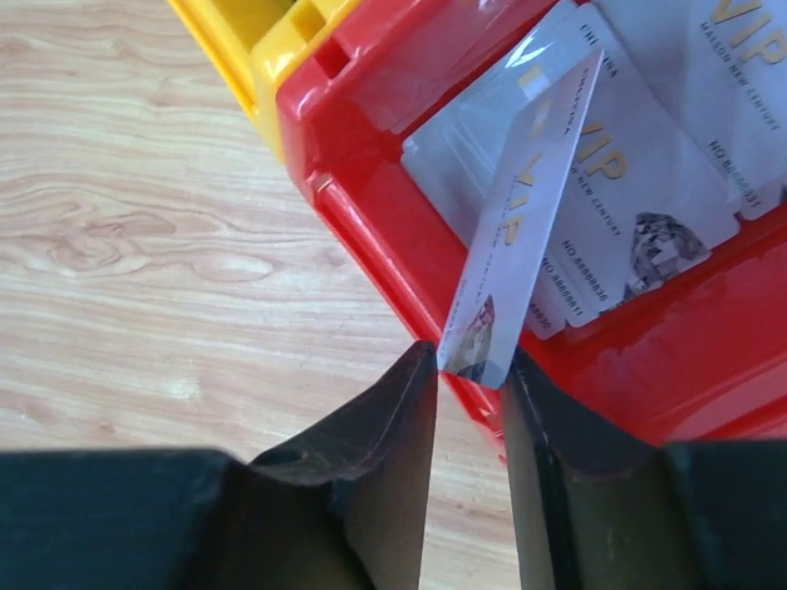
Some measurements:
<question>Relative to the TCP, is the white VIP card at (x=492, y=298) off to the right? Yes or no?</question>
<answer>Yes.</answer>
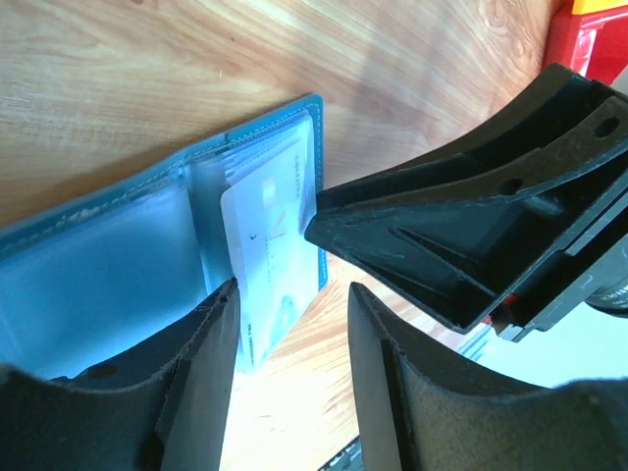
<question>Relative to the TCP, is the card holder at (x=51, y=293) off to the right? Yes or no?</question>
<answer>No.</answer>
